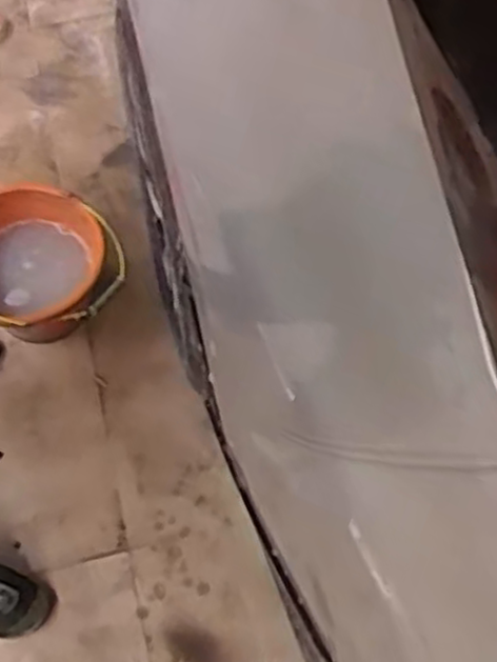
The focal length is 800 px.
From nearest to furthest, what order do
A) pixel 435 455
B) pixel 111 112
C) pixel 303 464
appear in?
pixel 435 455
pixel 303 464
pixel 111 112

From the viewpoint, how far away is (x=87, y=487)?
1466mm

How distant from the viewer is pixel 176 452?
1.478 meters

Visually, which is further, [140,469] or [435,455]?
[140,469]

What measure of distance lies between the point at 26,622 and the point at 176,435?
0.398m

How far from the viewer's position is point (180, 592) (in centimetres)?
139.4

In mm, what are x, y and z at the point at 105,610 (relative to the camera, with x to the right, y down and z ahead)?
(-242, 471, 1378)

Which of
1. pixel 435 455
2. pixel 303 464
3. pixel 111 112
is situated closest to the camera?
pixel 435 455

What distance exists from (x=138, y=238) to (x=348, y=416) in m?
1.284

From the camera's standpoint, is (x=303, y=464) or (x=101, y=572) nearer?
(x=303, y=464)

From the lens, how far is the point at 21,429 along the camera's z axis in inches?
59.02

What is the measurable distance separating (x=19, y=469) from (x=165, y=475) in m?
0.270

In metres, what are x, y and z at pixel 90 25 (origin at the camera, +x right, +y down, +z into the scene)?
(-0.398, -0.768, 1.933)

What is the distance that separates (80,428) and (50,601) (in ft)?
1.000

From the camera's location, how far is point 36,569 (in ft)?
4.562

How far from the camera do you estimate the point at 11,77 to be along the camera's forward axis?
6.007 feet

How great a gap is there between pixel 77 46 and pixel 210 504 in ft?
3.745

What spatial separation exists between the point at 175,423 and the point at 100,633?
1.229ft

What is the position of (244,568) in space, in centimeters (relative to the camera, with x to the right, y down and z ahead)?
(-0.8, 40.3, 140.2)

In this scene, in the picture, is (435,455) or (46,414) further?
(46,414)

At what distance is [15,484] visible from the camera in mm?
1454

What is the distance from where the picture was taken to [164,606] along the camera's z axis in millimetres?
1392

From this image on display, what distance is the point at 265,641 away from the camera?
4.402 ft
